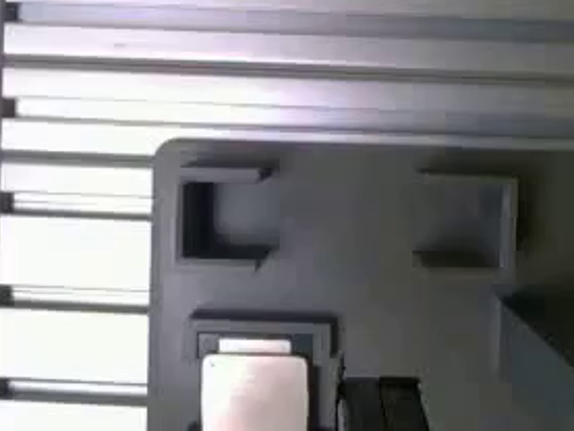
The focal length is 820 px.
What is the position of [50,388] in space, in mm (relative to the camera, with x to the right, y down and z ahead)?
(-101, 74, 359)

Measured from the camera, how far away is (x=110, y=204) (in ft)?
1.138

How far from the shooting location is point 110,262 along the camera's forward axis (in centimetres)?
34.8

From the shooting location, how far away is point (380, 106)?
1.101 feet

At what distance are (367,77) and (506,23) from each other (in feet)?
0.201

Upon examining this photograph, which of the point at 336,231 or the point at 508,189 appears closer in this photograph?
the point at 508,189

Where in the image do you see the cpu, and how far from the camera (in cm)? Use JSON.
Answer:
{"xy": [255, 403], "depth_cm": 32.9}

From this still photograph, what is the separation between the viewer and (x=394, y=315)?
1.105 feet

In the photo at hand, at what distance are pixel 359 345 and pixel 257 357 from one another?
0.043m

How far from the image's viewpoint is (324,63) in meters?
0.335

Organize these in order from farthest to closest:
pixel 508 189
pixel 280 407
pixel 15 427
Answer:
pixel 15 427 → pixel 280 407 → pixel 508 189

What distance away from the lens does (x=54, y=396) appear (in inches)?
14.09

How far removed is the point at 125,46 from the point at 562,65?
181 mm

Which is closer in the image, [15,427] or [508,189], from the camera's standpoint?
[508,189]

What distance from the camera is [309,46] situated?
0.334 m

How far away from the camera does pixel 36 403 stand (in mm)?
356

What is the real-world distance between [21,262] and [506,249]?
19.9cm

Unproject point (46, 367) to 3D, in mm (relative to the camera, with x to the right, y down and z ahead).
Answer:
(-102, 64, 355)
